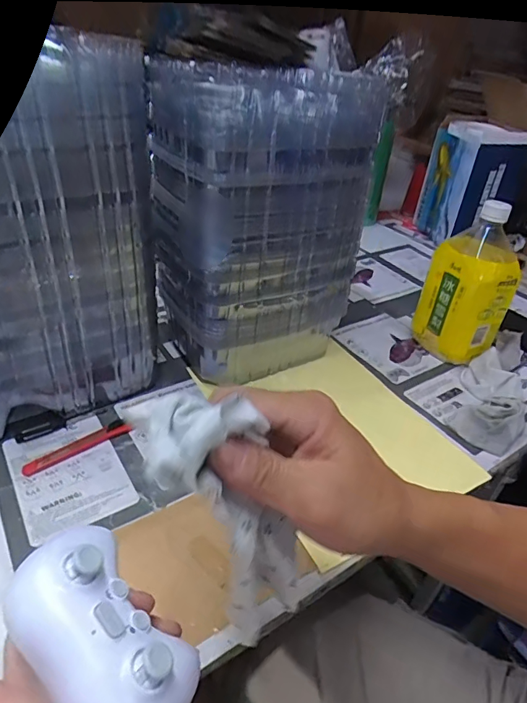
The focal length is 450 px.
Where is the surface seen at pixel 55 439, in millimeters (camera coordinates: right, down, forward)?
(-207, 87, 452)

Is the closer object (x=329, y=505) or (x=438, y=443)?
(x=329, y=505)

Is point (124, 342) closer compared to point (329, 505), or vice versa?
point (329, 505)

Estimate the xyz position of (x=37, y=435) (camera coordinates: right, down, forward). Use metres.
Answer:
(-0.224, 0.083, 0.451)

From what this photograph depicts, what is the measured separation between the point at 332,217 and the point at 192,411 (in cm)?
31.9

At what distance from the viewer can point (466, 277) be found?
53.8 cm

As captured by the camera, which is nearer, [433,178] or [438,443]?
[438,443]

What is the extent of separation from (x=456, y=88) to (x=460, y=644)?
107.5 centimetres

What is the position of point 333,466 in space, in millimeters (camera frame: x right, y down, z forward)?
(35, 56, 223)

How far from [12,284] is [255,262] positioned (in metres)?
0.210

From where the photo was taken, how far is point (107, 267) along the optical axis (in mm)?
405

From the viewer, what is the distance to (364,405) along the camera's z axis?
0.537 metres

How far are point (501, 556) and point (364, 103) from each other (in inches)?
15.01

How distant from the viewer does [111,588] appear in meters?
0.241

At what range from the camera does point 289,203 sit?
0.423 metres

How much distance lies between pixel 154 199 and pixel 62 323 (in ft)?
0.548

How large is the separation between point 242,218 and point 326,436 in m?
0.240

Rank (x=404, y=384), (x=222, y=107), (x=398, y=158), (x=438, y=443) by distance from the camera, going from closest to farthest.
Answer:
(x=222, y=107), (x=438, y=443), (x=404, y=384), (x=398, y=158)

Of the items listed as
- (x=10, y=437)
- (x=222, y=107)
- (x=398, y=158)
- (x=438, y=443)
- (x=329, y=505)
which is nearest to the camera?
(x=329, y=505)

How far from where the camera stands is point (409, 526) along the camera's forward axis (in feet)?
0.781

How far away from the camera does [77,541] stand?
0.813 feet

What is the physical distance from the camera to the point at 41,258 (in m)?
0.366

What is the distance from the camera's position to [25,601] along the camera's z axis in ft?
0.737
